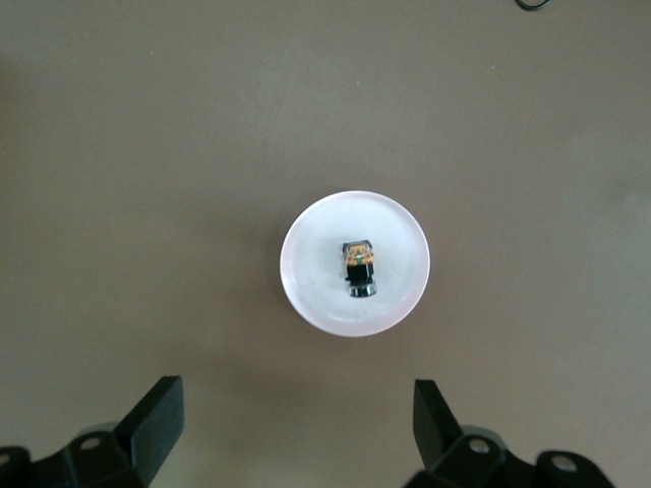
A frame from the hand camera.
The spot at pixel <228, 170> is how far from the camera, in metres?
0.476 metres
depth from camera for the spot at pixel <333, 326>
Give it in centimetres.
50.3 centimetres
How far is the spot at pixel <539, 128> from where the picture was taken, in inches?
18.6 inches
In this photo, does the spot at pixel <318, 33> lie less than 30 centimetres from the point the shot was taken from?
No
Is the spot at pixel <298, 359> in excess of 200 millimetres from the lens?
Yes
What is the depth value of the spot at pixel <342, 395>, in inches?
21.2 inches
